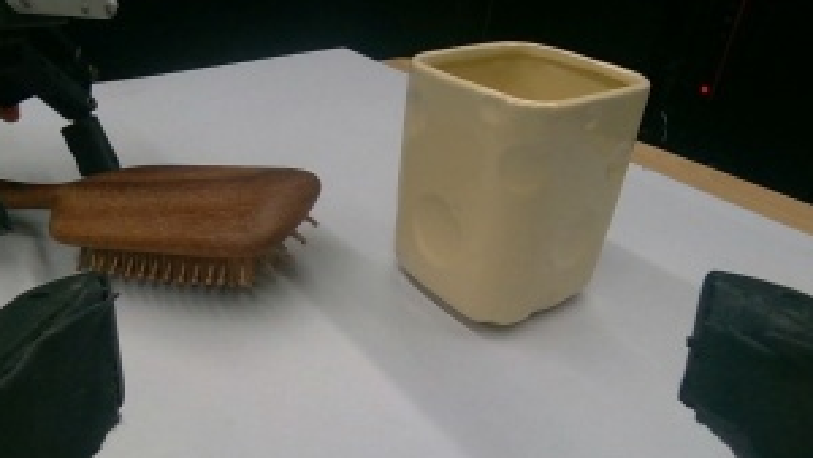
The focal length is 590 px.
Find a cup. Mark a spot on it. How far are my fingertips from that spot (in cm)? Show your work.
Where the fingertips would meet: at (397, 297), depth ≈ 11.2 cm
Cup: at (521, 109), depth ≈ 21.1 cm
Forward = object depth − fingertip depth = 21.1 − 11.2 = 9.9 cm
Right of the fingertips ≈ 5.3 cm
Down from the fingertips ≈ -6.0 cm
Total distance = √(forward² + right² + down²) = √(9.9² + 5.3² + (-6.0)²) = 12.7 cm
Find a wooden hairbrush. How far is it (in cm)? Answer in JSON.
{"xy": [185, 226], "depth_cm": 25.7}
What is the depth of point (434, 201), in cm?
26.0
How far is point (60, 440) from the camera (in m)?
0.070
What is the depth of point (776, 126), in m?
1.492
